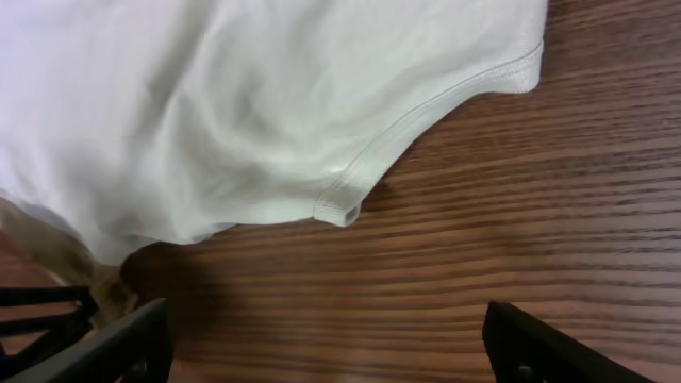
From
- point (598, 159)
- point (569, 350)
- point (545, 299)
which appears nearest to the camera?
point (569, 350)

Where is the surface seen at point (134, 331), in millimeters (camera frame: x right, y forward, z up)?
(-45, 75, -31)

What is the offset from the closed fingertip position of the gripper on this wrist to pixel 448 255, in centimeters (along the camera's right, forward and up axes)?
(5.5, 7.4, 0.3)

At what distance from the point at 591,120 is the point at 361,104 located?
0.09 meters

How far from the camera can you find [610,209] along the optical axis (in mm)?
138

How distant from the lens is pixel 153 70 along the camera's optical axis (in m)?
0.18

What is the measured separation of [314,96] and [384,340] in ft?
0.47

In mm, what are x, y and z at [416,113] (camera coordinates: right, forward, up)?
(34, 149, 33)

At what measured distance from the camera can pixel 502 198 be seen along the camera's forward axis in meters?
0.15

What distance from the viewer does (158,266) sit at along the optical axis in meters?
0.24

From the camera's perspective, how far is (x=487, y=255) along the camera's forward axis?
0.16 meters

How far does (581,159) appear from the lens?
0.444 feet

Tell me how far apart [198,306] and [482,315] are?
0.615 feet

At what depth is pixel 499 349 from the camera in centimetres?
8.8

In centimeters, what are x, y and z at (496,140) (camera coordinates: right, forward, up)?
(6.6, 14.3, 2.1)

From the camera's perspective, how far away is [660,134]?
0.409 ft

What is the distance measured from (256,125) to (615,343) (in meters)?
0.20

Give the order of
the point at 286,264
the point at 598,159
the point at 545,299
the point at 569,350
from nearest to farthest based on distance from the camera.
the point at 569,350 < the point at 598,159 < the point at 545,299 < the point at 286,264

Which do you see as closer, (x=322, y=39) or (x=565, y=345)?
(x=565, y=345)

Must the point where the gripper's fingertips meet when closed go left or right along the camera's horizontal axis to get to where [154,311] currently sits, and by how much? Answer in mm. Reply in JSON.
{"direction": "left", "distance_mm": 45}

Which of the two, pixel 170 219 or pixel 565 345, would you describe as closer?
pixel 565 345

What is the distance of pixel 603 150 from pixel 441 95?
0.07m

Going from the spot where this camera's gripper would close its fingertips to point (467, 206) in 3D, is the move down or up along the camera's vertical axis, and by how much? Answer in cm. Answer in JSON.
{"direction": "up", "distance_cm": 2.7}

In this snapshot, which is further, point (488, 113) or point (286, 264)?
point (286, 264)

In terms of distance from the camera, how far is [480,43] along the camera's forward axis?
132mm

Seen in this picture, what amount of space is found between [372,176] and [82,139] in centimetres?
19.3

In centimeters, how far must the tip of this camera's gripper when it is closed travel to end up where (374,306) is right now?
10.6
